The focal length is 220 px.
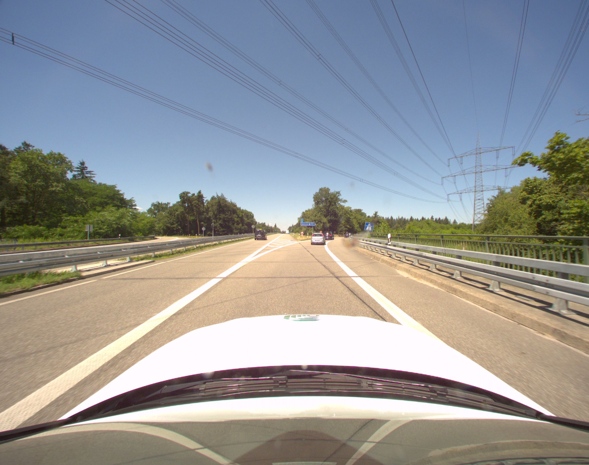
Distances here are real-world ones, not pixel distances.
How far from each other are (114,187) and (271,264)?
67.5 meters

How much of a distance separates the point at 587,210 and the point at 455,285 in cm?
678

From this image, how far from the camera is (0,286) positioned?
5422 millimetres

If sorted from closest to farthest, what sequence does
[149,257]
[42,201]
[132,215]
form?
[149,257] < [42,201] < [132,215]

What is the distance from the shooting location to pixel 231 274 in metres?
8.01

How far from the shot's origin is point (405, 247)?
34.7 feet

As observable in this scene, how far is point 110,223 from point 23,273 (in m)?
40.7

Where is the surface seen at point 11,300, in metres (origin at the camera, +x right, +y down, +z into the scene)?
(-6.59, 1.57, 5.06)

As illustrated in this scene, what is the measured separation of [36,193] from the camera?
119ft

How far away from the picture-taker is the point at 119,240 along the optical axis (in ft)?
119

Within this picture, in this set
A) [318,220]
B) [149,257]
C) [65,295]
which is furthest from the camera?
[318,220]

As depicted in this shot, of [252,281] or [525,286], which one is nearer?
[525,286]

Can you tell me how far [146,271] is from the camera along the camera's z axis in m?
8.72

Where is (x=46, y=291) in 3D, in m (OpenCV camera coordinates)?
(-6.67, 1.57, 5.84)

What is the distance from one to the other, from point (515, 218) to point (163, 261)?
107 feet

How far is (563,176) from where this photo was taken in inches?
289

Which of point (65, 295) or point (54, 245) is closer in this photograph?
point (65, 295)

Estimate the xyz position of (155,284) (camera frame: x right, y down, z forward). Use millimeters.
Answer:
(-4217, 1555, 6519)

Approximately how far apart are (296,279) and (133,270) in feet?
21.8

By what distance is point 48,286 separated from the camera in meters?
6.16

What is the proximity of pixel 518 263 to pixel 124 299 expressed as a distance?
8.49 metres

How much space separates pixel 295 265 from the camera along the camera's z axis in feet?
33.3

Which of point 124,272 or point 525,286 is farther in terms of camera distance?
point 124,272
